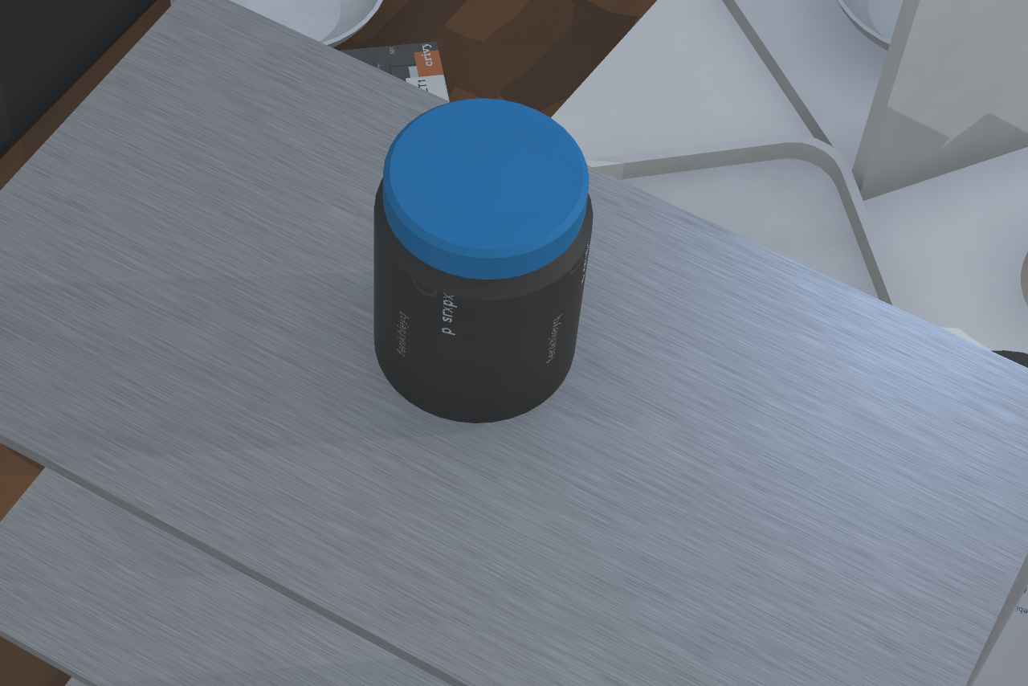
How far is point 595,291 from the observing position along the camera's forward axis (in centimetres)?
74.4

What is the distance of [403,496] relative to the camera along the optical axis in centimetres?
69.0

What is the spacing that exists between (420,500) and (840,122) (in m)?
0.649

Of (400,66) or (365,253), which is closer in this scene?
(365,253)

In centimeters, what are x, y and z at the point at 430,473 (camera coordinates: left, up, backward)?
(2.8, -4.4, -69.6)

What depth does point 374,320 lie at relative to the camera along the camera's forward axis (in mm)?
704

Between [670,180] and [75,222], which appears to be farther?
[670,180]

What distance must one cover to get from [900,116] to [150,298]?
0.589m

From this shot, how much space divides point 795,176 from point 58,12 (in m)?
0.455

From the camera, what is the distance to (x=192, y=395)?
709 mm

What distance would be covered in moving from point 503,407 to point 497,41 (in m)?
0.647

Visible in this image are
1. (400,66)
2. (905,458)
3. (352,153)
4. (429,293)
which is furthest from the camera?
(400,66)

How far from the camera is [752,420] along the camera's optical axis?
2.348ft

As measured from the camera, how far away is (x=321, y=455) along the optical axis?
0.698 meters

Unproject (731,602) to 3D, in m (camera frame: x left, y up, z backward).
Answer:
(-0.071, -0.085, -0.675)

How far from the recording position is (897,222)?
1.239 m

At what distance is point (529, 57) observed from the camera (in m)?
1.301
